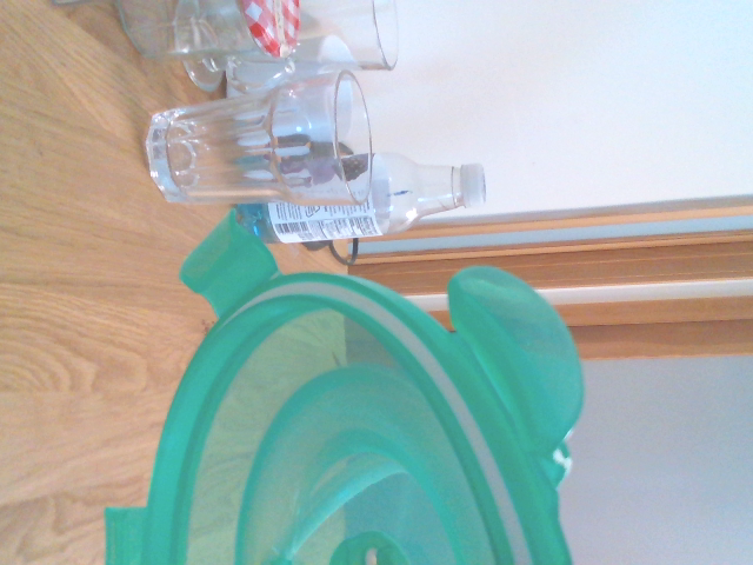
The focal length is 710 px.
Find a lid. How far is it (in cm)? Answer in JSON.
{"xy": [472, 173], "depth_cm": 54.5}
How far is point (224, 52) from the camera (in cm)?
45.1
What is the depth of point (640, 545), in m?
1.905
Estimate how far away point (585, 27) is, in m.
0.596
